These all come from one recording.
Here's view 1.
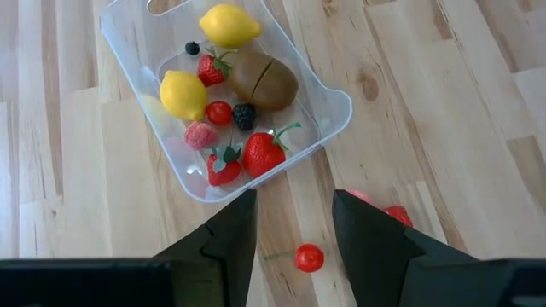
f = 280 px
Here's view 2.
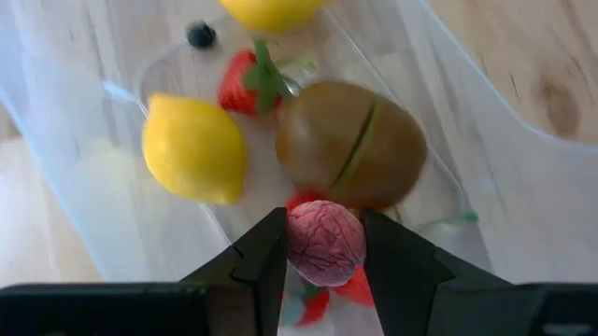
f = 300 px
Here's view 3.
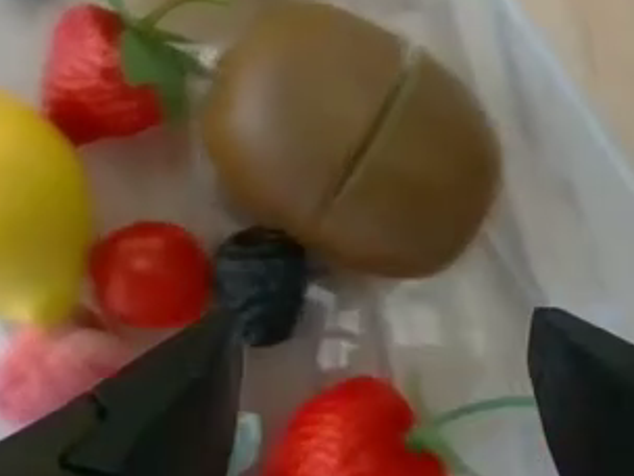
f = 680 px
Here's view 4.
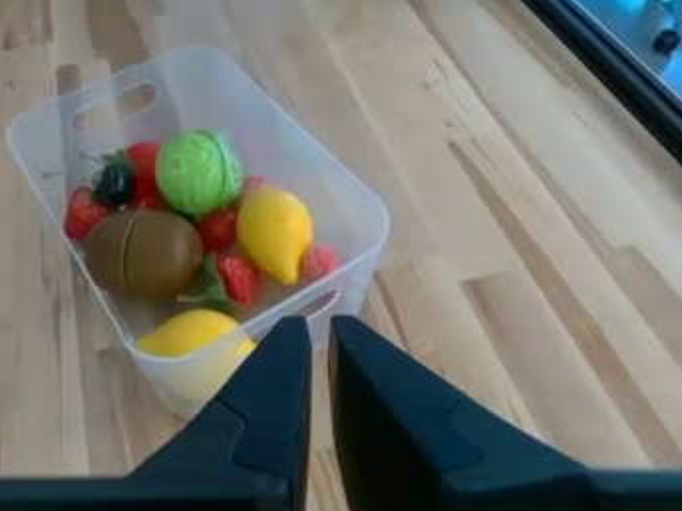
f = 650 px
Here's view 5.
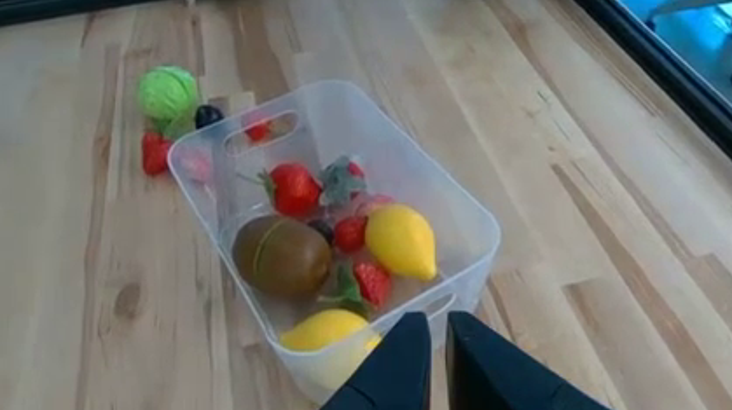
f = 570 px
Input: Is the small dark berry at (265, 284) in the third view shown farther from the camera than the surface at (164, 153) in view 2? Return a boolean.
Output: True
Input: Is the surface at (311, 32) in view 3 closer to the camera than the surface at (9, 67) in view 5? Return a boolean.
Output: True
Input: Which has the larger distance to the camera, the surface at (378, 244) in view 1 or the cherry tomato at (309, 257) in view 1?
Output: The cherry tomato at (309, 257) in view 1.
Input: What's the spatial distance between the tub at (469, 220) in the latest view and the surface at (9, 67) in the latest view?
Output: 54.2 cm.
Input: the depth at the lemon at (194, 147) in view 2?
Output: 12.5 cm.
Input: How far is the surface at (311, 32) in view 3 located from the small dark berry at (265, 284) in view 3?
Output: 5.4 cm.
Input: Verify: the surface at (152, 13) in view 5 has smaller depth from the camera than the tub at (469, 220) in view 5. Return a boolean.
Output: False
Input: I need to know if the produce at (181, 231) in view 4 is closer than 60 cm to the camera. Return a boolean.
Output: True
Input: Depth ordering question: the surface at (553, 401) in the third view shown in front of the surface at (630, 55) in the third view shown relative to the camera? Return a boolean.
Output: True
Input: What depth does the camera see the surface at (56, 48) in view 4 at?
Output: 52.3 cm.
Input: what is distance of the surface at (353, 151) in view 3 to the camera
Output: 12.7 cm.
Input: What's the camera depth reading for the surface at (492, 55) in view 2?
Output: 16.6 cm.
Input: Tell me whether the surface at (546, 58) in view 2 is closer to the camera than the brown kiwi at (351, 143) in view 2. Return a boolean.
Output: False
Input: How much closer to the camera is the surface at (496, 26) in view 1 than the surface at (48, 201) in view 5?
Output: 16.6 cm.
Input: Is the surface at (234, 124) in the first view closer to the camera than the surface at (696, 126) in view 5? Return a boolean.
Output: True
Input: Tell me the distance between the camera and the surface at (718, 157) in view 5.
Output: 45.2 cm.
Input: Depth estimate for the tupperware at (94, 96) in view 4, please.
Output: 36.8 cm.
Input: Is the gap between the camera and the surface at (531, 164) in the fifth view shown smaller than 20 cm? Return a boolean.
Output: False
